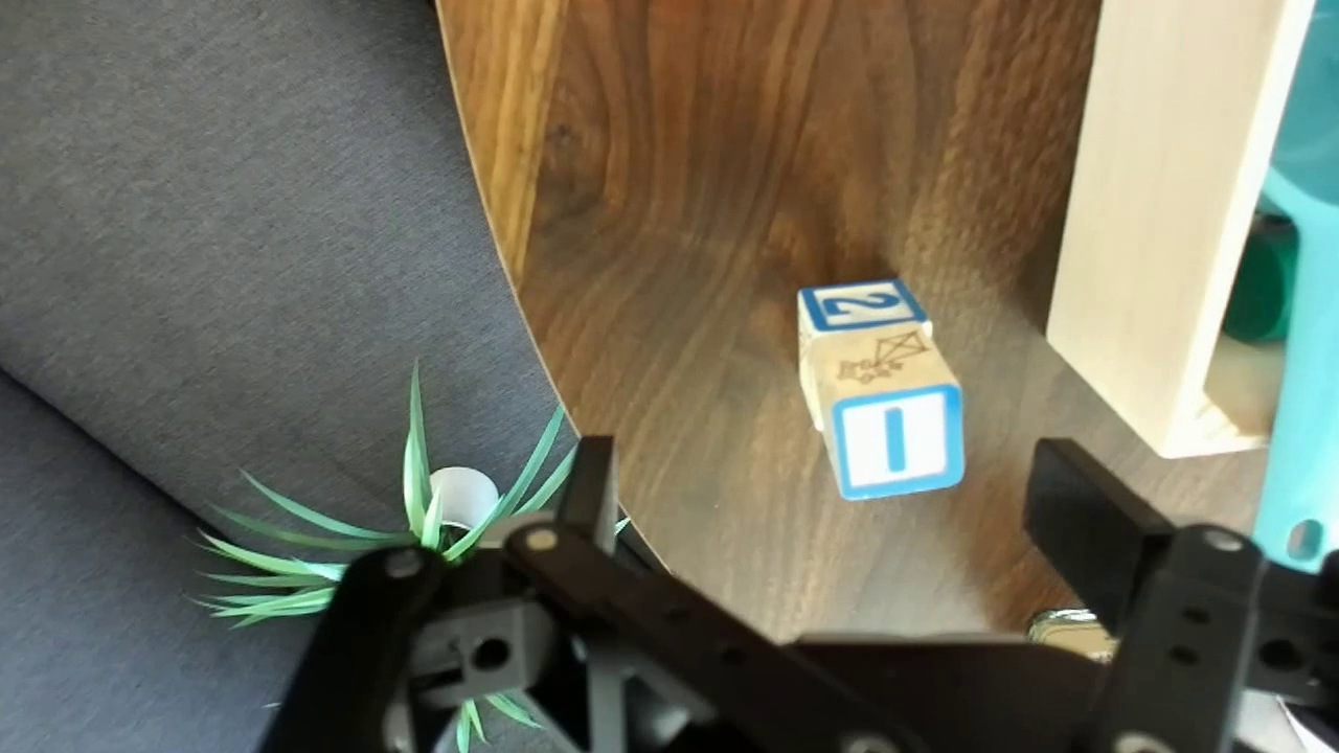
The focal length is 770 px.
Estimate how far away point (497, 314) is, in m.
0.922
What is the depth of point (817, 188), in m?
0.209
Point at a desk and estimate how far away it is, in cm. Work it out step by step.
Location: (701, 344)
Edges: (553, 381), (1068, 189)
Apparent span = √((1068 − 553)² + (381 − 189)²) = 550 px
True span ≈ 15.7 cm
Distance = focal length × true span ÷ apparent span = 770 × 15.7 ÷ 550 = 22.0 cm
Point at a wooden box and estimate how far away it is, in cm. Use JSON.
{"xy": [1161, 230], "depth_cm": 17.3}
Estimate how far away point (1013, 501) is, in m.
0.266
